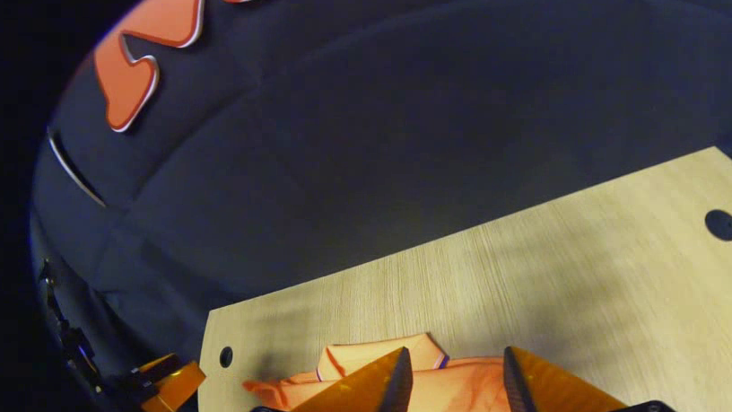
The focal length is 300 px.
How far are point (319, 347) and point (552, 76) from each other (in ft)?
1.440

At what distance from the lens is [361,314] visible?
353mm

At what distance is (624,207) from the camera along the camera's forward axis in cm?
23.9

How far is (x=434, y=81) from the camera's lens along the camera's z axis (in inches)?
8.12

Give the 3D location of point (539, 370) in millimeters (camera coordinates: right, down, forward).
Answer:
(72, 83, 90)

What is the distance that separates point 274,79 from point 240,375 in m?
0.496

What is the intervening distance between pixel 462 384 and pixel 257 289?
414 millimetres

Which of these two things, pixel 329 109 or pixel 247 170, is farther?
pixel 247 170

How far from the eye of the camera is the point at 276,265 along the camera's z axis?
1.426ft

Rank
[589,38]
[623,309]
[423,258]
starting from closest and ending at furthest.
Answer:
[589,38]
[623,309]
[423,258]

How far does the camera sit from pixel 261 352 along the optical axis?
0.405m

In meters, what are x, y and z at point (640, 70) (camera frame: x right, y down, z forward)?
(0.233, -0.161, 0.146)

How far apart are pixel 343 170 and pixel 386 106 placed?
0.288 feet

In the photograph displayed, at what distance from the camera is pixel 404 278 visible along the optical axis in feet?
1.183

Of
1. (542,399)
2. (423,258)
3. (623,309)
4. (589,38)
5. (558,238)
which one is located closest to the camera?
(542,399)

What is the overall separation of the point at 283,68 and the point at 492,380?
0.349m

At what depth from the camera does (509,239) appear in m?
0.312

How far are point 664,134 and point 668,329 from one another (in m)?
0.259

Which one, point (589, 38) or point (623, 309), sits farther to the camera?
point (623, 309)

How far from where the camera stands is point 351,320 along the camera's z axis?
1.164 ft

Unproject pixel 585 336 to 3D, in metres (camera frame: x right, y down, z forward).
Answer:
(0.188, 0.132, 0.175)

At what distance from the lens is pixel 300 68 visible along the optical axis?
20.4 cm

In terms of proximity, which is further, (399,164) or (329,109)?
(399,164)
